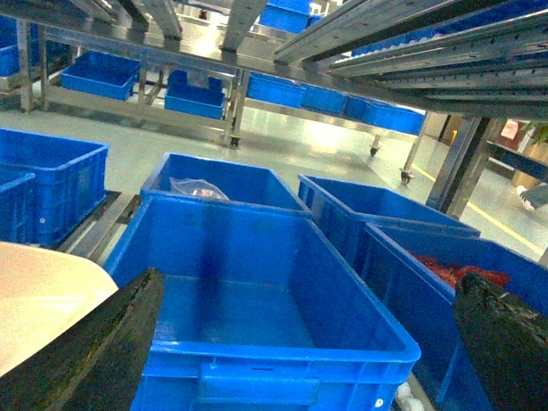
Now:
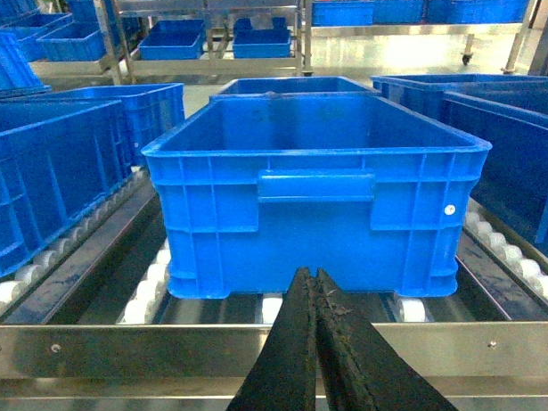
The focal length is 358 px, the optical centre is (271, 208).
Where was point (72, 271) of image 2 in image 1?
out of view
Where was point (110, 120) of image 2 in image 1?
[17, 200]
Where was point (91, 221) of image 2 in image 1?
out of view
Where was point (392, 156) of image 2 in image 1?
[336, 360]
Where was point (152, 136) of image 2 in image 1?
[65, 213]
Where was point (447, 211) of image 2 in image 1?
[377, 404]
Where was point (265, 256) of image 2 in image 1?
out of view
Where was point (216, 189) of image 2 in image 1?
[151, 379]
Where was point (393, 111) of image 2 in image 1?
[323, 246]
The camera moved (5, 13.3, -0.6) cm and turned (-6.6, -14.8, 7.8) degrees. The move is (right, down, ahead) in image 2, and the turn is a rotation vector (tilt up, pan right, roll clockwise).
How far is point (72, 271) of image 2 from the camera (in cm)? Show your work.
Same point in image 1: out of view, so can't triangulate
Depth by eye ≈ 42.3 cm
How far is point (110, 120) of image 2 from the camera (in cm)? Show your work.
Same point in image 1: (17, 200)
Lens distortion: small
Without the rotation = (17, 200) rotated by (6.6, 14.8, -7.8) degrees = (134, 187)
Disparity in y = 187 − 120 = 67 px
Pixels from centre = 187 − 208 = -21 px
Depth = (focal length × move down − pixels from centre × move ahead) / disparity = (358 × 13.3 − (-21) × (-0.6)) / 67 = (4761.4 − 12.6) / 67 = 4748.8 / 67 = 70.9 cm
